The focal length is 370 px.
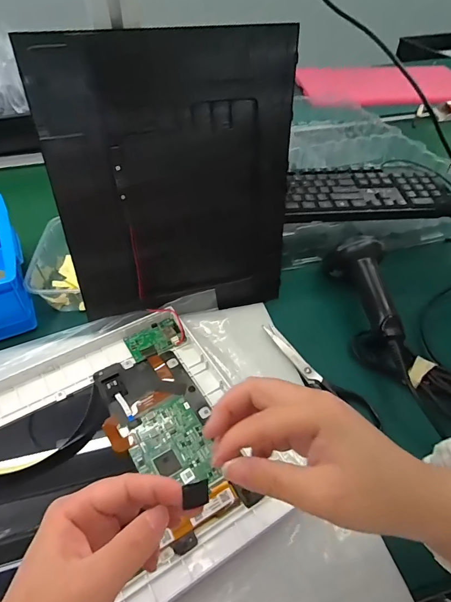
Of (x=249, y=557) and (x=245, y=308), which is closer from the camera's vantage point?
(x=249, y=557)

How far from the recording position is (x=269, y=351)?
1.421 ft

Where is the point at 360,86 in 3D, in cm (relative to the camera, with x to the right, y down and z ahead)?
(37.6, -59.9, 107.7)

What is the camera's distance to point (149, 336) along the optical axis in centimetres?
43.2

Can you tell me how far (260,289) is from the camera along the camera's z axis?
18.73 inches

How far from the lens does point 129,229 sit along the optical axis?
1.282ft

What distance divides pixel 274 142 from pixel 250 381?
275mm

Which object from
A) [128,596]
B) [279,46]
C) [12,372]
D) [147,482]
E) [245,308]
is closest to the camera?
[147,482]

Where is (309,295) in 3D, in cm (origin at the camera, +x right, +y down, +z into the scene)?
(11.4, -0.7, 51.3)

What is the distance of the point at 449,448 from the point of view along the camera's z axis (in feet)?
0.736

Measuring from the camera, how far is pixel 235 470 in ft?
0.628

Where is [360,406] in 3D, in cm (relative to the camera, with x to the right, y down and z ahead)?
(14.1, 11.2, 39.6)

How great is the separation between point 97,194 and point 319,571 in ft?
1.234

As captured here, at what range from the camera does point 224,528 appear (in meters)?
0.300

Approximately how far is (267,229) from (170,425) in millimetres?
246

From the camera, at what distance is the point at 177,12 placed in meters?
0.693

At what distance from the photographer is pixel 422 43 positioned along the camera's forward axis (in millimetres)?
1686

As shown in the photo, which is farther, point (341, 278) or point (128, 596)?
point (341, 278)

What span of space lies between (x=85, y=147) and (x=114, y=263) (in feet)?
0.394

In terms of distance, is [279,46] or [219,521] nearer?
[219,521]

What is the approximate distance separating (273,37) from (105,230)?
23.6 centimetres

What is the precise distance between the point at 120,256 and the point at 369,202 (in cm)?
34.2

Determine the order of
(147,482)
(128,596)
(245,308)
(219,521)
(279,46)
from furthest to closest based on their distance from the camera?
(245,308)
(279,46)
(219,521)
(128,596)
(147,482)
